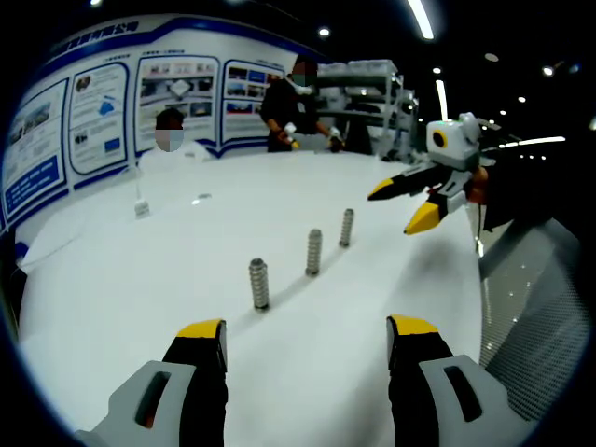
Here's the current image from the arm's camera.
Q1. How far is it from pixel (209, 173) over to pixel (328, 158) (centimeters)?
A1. 74.8 centimeters

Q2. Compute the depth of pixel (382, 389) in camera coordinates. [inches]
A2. 4.1 inches

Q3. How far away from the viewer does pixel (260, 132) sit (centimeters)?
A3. 242.5 centimeters

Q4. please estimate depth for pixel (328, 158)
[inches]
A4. 46.6 inches

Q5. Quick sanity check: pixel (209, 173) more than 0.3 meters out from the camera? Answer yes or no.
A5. yes

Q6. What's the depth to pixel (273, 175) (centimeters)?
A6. 67.3 centimeters

